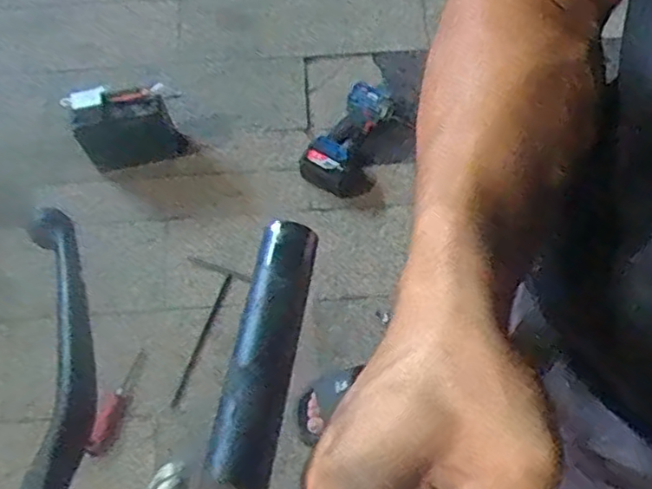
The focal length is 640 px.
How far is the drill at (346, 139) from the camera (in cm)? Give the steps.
Endpoints: (380, 85), (327, 192)
True size ~ 24.2 cm
Size in the image = sqrt((380 - 327)**2 + (192 - 85)**2) = 119 px
Distance = focal length * true size / size in the image = 640 * 24.2 / 119 = 130.2 cm
